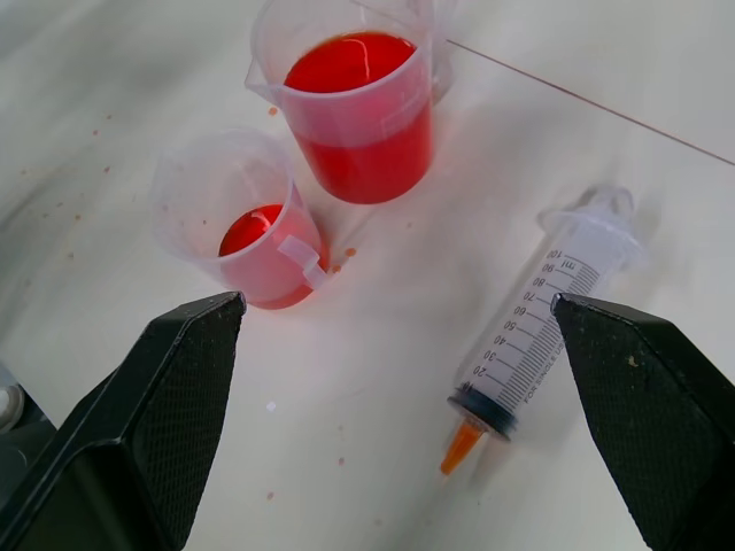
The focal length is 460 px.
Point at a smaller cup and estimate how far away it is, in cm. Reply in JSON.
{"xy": [233, 172], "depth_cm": 25.9}
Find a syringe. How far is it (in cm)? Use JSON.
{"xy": [593, 241], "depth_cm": 24.7}
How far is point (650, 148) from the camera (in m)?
0.29
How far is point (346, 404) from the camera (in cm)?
25.8
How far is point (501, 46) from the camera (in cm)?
34.2
